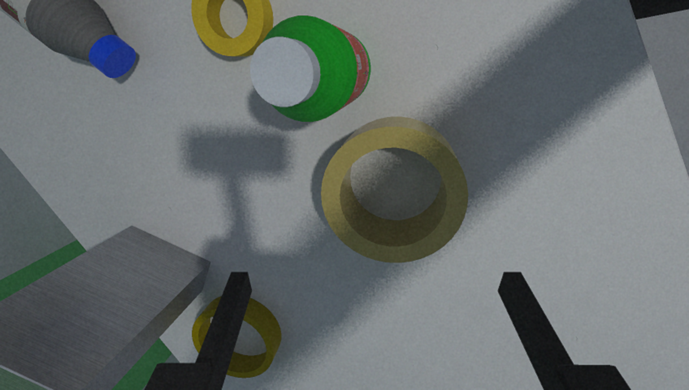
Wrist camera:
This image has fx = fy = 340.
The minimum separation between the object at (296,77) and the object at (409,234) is 0.8 in.
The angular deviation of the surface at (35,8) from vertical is 79 degrees.
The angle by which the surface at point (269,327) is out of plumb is 0 degrees.
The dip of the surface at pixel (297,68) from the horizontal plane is 0 degrees.
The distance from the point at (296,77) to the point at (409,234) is 6.3 in.
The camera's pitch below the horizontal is 67 degrees.
